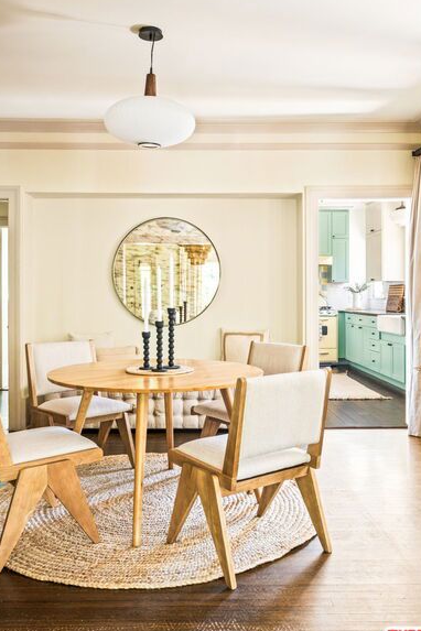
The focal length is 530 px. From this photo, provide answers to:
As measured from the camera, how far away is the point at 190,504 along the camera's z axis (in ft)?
7.66

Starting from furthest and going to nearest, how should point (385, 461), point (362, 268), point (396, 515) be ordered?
point (362, 268) > point (385, 461) > point (396, 515)

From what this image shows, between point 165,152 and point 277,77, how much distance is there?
4.20ft

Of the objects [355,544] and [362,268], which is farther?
[362,268]

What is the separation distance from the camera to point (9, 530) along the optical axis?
2.20m

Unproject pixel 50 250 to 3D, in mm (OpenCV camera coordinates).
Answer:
(-1447, -589, 4747)

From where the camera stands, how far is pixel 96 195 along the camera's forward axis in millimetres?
4620

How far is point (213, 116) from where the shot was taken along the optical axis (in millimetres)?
4412

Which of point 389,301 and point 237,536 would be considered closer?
point 237,536

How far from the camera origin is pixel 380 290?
26.2 feet

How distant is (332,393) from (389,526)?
3.47 meters

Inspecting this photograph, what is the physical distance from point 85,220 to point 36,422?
77.5 inches

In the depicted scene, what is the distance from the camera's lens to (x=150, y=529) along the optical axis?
2.59 m

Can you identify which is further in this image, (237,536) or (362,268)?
(362,268)

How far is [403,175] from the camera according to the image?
4.61m

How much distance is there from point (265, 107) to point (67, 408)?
2764 mm

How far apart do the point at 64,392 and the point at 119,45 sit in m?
2.51

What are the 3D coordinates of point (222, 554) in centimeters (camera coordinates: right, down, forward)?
(4, 93, 210)

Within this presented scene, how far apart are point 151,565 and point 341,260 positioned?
6.81 m

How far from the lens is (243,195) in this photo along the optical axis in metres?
4.64

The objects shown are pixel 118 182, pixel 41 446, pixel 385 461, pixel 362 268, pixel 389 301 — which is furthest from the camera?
pixel 362 268

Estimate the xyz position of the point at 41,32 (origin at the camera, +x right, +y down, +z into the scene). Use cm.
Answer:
(-97, -162, 296)

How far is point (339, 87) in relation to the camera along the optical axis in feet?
12.4
